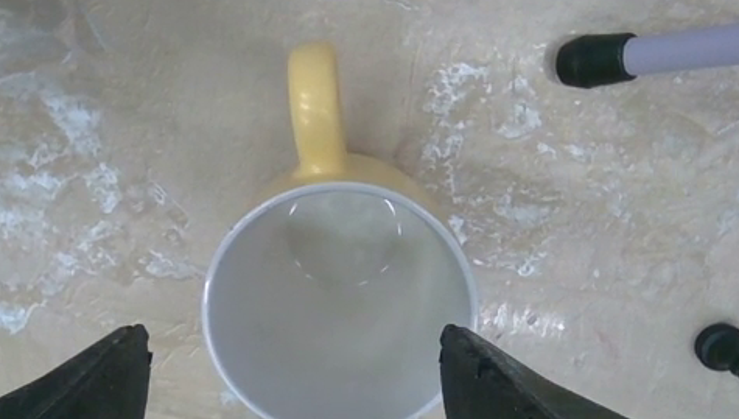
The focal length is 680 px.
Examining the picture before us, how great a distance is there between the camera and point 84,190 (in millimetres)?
288

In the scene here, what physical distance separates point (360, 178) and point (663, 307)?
18.1 cm

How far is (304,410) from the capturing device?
8.14 inches

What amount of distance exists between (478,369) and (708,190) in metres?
0.21

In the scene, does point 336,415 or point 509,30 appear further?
point 509,30

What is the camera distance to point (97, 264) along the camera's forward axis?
0.30 m

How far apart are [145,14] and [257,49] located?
1.87 inches

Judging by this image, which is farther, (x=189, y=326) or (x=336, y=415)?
(x=189, y=326)

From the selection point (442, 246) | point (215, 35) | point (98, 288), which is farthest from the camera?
point (98, 288)

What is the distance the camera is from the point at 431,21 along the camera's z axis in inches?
10.85

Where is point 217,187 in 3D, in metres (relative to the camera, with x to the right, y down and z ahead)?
(-0.066, -0.009, 0.289)

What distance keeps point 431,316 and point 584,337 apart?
4.53 inches

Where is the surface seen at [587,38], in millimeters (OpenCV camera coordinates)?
(80, -63, 266)

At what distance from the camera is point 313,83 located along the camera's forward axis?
0.19 meters

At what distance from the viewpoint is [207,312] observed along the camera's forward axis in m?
0.19

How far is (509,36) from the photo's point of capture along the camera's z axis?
0.911 feet

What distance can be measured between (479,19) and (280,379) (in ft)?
0.53

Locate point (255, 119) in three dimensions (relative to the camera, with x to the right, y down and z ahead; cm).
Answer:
(-4.8, -3.7, 28.3)

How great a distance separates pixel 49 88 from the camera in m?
0.28

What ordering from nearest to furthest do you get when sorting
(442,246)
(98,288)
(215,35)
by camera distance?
(442,246) < (215,35) < (98,288)

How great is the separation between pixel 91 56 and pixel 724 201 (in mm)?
269

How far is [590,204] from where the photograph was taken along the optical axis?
0.965 feet

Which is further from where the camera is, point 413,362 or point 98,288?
point 98,288
